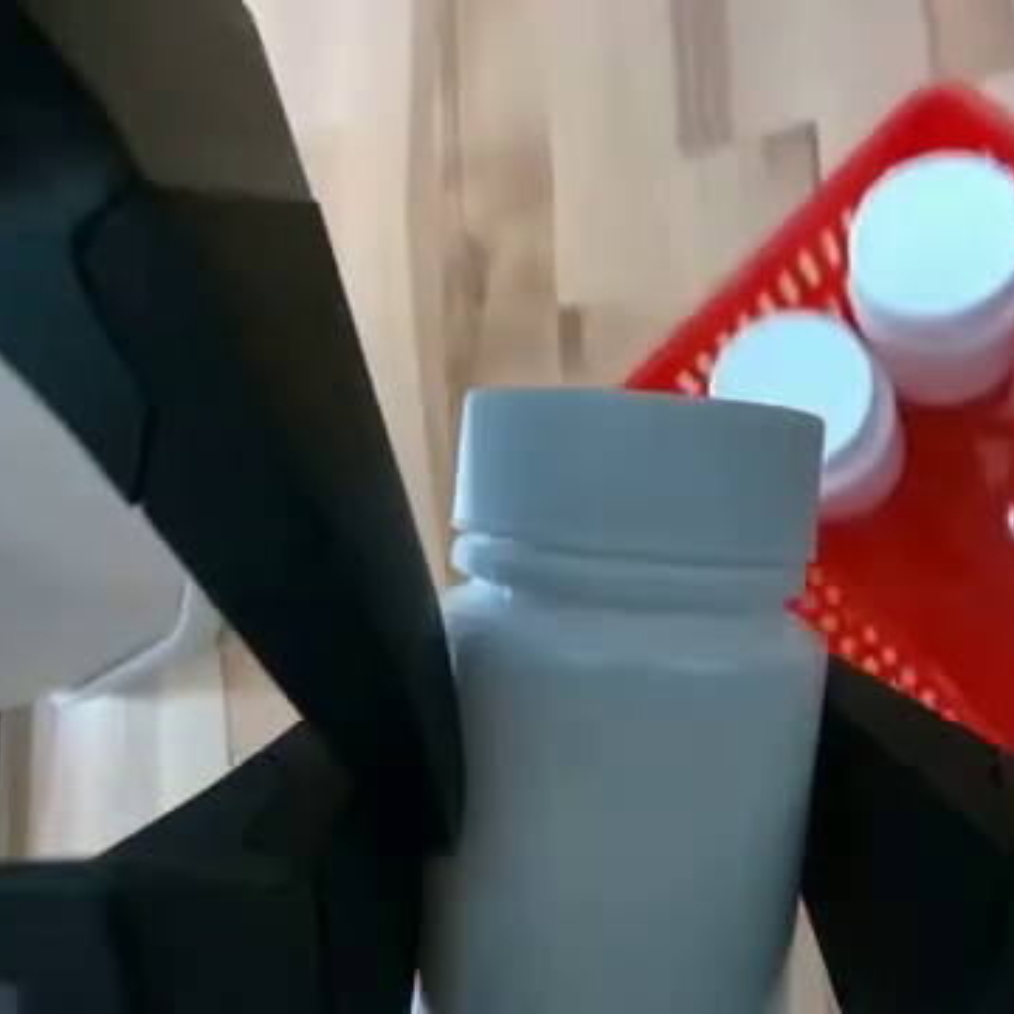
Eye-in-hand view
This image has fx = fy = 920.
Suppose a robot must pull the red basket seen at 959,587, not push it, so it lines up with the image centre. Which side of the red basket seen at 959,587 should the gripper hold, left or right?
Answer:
Left
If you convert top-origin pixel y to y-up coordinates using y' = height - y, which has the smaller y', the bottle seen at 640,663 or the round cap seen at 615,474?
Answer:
The bottle
